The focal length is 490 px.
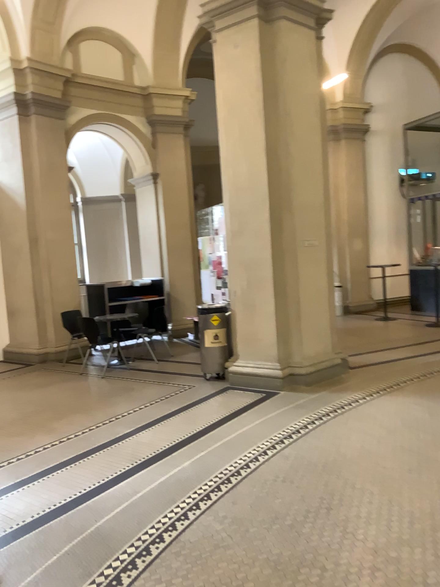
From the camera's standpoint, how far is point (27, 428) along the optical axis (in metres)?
4.57

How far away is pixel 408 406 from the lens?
4473 mm

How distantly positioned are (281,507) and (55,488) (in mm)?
1538

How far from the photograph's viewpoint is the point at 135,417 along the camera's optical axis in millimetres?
4703

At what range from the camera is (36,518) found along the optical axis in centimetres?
293

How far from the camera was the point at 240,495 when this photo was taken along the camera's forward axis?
120 inches

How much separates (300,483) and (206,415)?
1638 mm

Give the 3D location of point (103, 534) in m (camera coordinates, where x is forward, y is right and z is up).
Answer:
(2.71, -0.65, -1.34)

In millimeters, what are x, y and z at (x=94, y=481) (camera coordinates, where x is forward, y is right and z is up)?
(3381, -873, -1305)

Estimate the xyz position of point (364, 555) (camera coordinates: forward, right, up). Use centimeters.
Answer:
(238, 70, -128)

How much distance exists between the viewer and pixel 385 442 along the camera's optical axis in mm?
3705

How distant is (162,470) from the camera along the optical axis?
350cm

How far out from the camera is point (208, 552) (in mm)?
2480

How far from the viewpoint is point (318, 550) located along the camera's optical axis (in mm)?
2445
